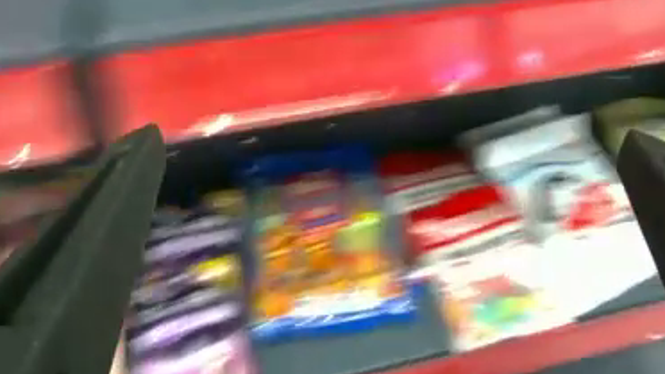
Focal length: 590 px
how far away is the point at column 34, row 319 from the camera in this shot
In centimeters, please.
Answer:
8.1 cm.
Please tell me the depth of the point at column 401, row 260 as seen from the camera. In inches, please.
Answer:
25.0 in.
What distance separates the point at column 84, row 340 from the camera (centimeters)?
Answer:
9.0 cm.
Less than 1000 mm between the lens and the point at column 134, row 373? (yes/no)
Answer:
Yes.
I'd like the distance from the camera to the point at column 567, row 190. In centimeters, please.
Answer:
65.9 cm.
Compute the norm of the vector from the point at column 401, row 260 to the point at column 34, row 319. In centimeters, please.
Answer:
56.9 cm.
